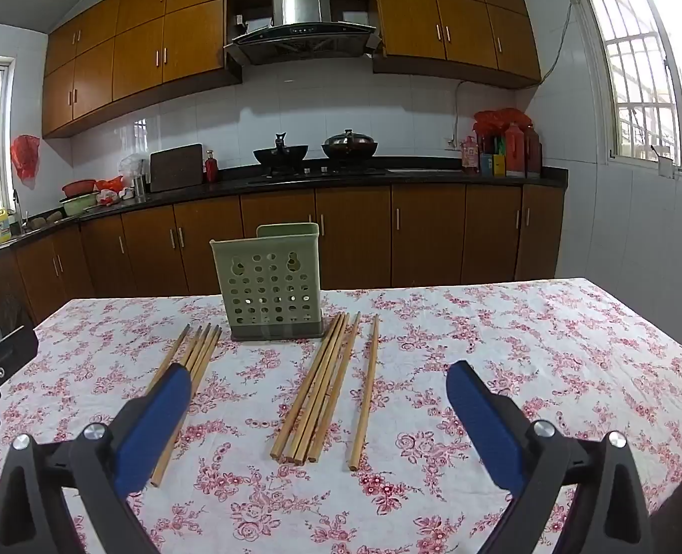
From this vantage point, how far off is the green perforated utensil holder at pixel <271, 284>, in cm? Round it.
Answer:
Around 38 centimeters.
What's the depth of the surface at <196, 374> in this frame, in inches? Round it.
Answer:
Maybe 13 inches.
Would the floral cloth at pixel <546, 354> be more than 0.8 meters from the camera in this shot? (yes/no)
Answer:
No.
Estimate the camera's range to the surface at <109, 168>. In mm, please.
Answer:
Maybe 1820 millimeters.
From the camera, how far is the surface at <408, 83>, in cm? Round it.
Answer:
The camera is 178 centimeters from the surface at <408, 83>.
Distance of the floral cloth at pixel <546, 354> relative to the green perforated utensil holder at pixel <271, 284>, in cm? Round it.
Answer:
Roughly 38 centimeters in a straight line.
